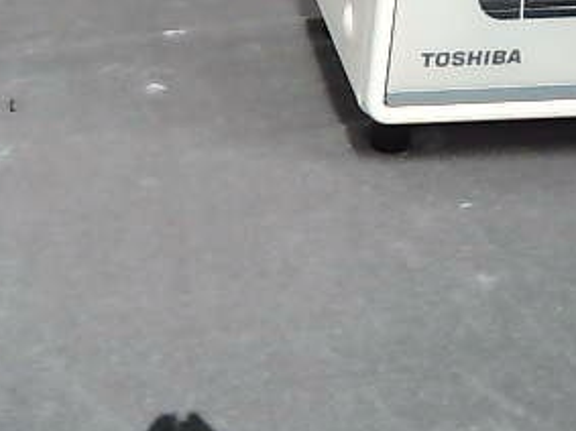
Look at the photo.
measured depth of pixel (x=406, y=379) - 30 centimetres
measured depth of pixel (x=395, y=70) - 39 centimetres
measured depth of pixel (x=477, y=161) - 43 centimetres
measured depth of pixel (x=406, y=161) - 43 centimetres
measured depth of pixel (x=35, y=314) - 32 centimetres
